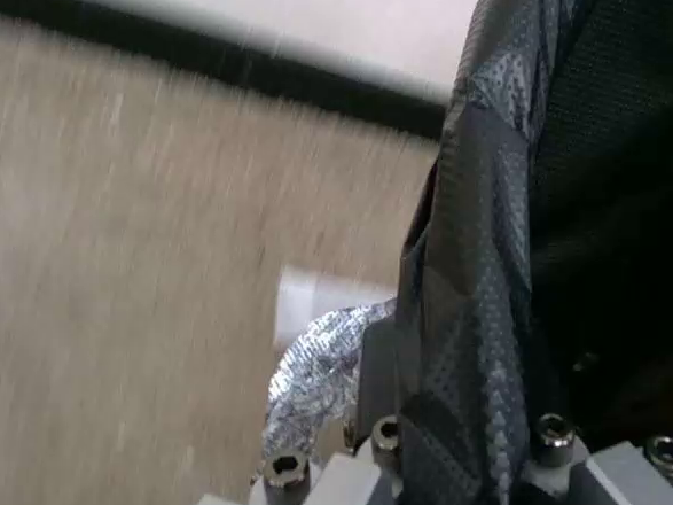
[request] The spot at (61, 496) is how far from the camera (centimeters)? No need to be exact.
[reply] roughly 41 centimeters
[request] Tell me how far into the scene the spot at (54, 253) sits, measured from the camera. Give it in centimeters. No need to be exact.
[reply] roughly 49 centimeters
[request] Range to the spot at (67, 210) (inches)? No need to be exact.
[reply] roughly 20 inches
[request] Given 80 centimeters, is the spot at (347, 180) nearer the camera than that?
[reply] yep
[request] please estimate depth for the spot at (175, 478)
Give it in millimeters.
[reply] roughly 430 millimeters
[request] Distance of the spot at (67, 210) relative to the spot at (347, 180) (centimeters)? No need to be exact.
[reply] roughly 26 centimeters
